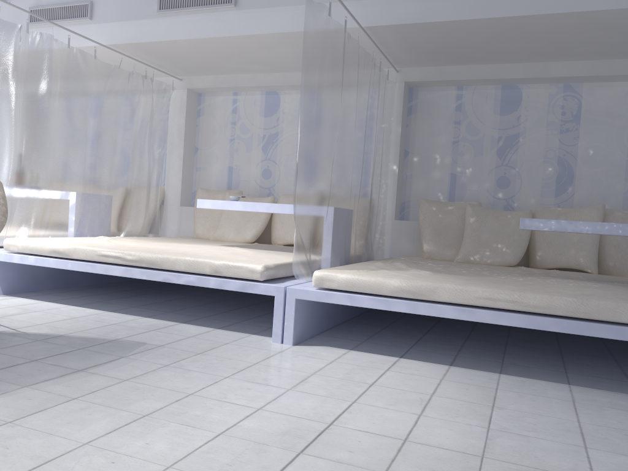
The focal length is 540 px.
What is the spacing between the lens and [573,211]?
13.4ft

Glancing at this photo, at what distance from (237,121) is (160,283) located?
179 cm

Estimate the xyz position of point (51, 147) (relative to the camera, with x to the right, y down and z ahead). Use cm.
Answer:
(-195, -66, 405)

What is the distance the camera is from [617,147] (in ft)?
13.9

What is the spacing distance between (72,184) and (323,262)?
2.23 meters

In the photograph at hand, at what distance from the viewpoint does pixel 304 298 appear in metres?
2.78

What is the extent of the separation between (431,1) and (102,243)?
269 centimetres

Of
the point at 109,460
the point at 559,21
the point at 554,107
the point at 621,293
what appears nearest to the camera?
the point at 109,460

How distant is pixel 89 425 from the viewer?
1617 millimetres

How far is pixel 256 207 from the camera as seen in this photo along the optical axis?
12.4 feet

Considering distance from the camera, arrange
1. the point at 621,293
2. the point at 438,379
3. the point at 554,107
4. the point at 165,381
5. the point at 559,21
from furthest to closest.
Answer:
the point at 554,107 > the point at 559,21 > the point at 621,293 > the point at 438,379 > the point at 165,381

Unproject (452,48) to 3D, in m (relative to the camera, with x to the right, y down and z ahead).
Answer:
(1.03, -1.39, 4.06)

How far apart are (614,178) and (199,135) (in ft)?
12.6

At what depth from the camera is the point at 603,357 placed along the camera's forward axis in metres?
3.03

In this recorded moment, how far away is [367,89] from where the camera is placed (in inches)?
152

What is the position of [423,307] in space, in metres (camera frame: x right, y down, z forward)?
(0.52, 0.34, 2.56)

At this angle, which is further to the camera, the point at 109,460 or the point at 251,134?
the point at 251,134

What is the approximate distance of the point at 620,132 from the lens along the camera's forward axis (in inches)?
166

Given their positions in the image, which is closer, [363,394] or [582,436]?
[582,436]

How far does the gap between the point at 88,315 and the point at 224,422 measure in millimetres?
1842

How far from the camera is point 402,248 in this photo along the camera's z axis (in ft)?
15.2

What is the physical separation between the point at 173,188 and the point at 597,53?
3.90 meters

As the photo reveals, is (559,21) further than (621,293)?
Yes
